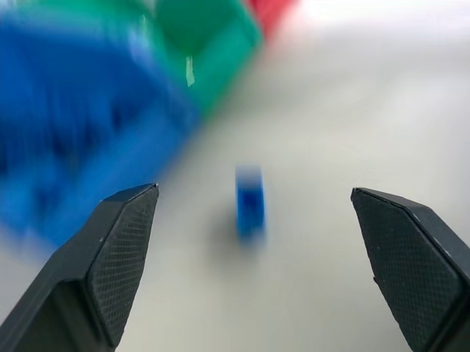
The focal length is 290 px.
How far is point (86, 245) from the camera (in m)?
0.062
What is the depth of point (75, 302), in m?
0.057
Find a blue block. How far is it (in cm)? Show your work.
Position in the image: (250, 199)
Opposite edges: (237, 204), (264, 203)
Size in pixels = √((264 − 237)² + (204 − 203)²) = 27 px
Real size ≈ 1.5 cm
Distance from the camera = focal length × real size / size in pixels = 290 × 1.5 / 27 = 16.1 cm
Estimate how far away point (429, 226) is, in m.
0.068
